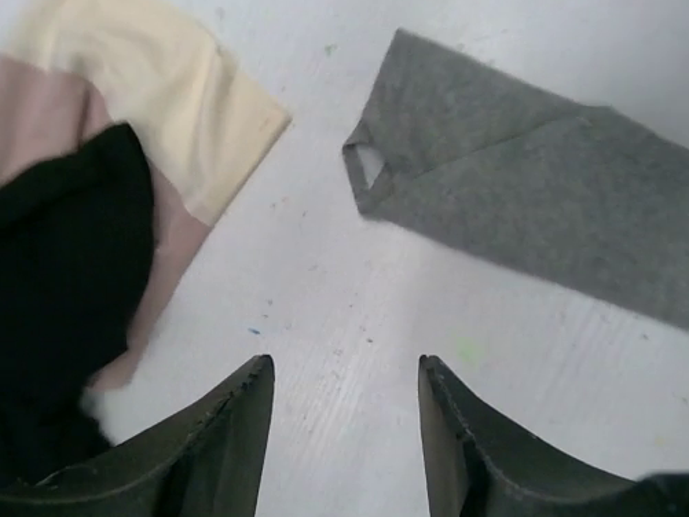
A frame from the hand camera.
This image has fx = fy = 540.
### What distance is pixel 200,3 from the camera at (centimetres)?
It's about 29.5 cm away.

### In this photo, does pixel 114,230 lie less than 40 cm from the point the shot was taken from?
Yes.

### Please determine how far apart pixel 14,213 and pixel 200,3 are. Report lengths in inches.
Somewhere around 5.7 in.

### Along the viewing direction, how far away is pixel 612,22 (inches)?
Roughly 10.2 in from the viewpoint.

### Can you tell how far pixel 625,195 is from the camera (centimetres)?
Its depth is about 25.6 cm.

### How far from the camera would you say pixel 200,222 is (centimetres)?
Approximately 28.8 cm.

